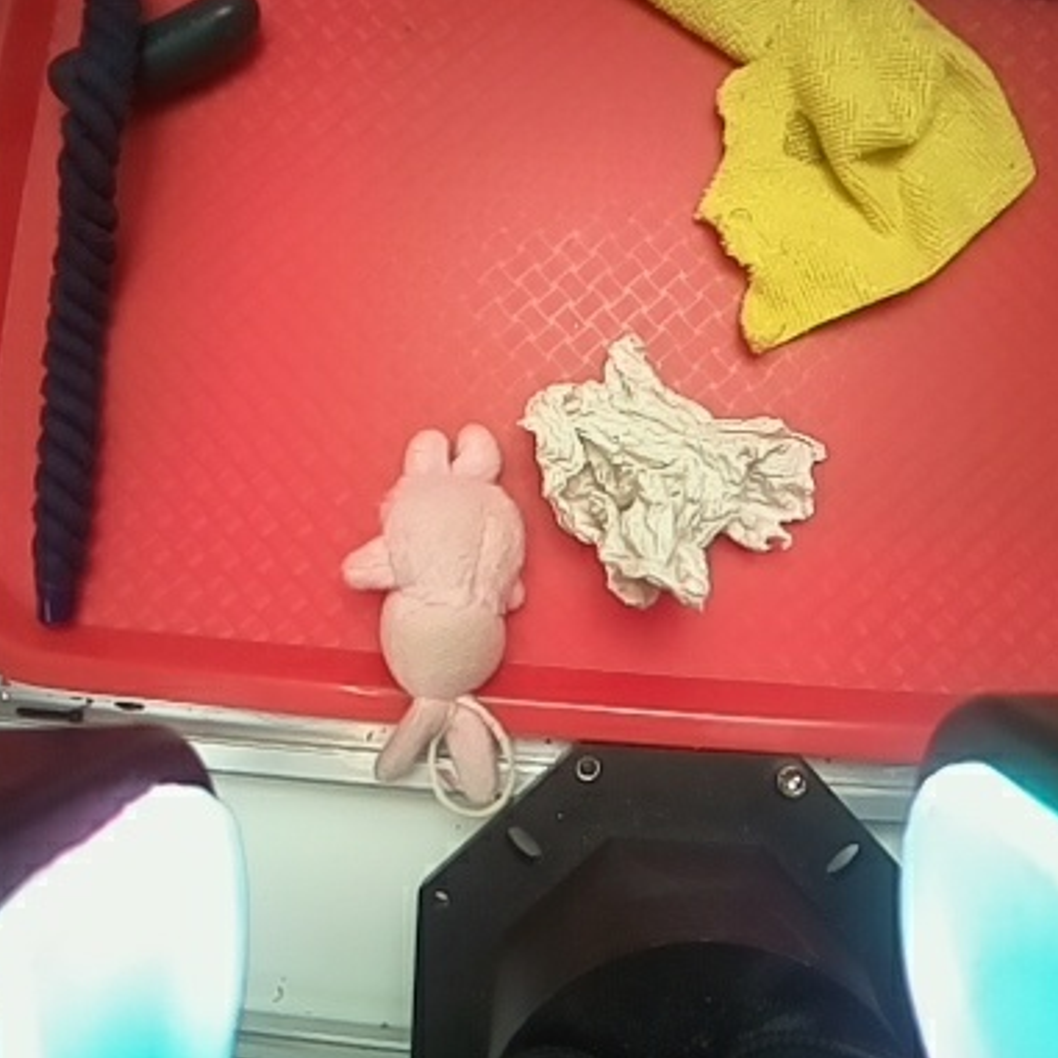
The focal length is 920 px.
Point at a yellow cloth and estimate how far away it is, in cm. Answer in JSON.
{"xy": [862, 123], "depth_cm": 28.4}
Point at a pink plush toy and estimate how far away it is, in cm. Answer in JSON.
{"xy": [448, 581], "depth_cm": 24.9}
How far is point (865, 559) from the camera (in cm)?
28.5
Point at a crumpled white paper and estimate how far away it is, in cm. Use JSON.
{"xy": [667, 473], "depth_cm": 26.0}
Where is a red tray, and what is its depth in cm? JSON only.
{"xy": [529, 192], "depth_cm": 30.3}
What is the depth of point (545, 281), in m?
0.300
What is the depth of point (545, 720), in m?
0.270
